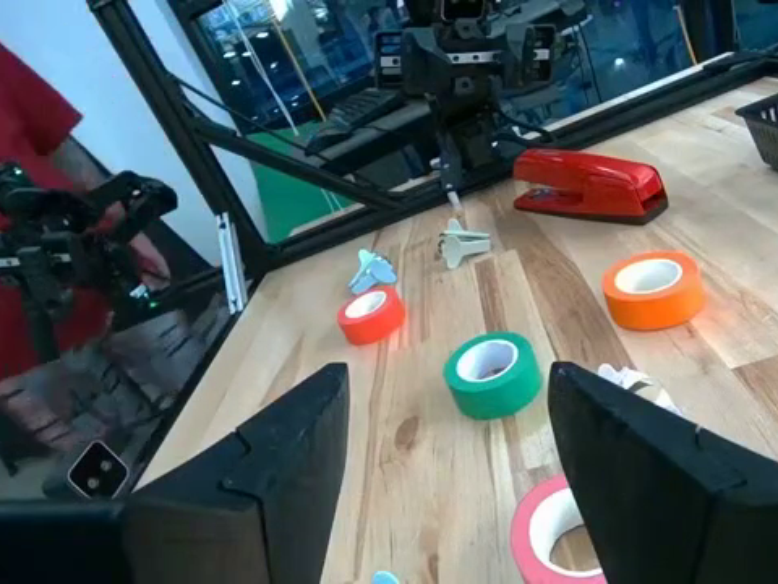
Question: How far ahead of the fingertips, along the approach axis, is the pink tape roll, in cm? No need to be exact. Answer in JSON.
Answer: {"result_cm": 9}

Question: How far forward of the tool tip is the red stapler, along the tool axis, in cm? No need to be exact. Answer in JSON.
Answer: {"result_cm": 41}

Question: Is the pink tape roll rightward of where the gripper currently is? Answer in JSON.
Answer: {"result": true}

